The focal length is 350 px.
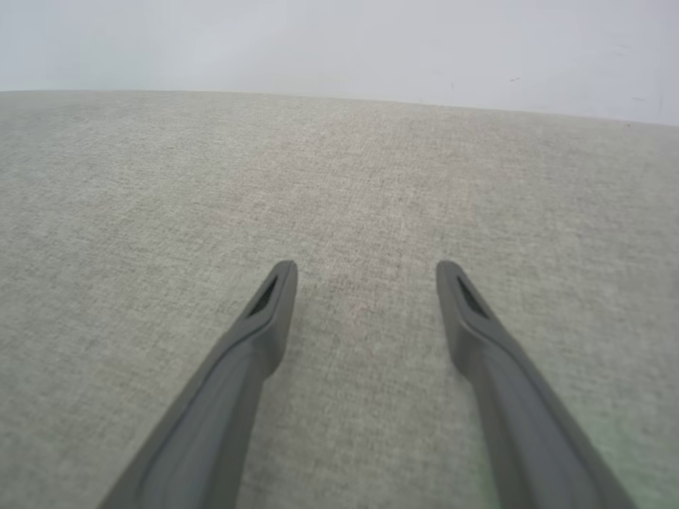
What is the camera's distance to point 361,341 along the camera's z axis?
0.101 meters

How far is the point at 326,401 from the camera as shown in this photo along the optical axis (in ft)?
0.293

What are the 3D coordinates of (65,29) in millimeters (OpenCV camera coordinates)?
(-437, -360, 550)

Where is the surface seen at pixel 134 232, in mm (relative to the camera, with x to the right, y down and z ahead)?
(-85, -9, 148)

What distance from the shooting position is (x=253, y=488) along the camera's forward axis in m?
0.077

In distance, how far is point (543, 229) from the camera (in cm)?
13.1

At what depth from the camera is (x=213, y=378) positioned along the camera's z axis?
7.2 cm

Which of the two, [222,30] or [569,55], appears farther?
[222,30]

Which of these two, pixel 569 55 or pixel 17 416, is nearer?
pixel 17 416

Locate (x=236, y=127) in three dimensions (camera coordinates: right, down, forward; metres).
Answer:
(-0.068, -0.085, 0.232)

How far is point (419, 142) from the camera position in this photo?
0.650ft

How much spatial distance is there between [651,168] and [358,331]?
7.22 inches

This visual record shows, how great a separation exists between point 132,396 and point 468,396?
8.9 centimetres

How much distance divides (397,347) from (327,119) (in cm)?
18.3

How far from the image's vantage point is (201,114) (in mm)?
257

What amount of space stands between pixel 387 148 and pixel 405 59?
0.296 m

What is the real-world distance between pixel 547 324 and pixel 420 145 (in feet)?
0.419

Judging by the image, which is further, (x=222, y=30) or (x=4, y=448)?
(x=222, y=30)

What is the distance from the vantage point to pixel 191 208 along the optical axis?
0.157 m

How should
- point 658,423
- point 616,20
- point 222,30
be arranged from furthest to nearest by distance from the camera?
point 222,30 → point 616,20 → point 658,423

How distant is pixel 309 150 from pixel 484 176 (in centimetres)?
9.5

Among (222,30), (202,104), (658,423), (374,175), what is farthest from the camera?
(222,30)

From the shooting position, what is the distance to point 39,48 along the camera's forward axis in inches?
23.29
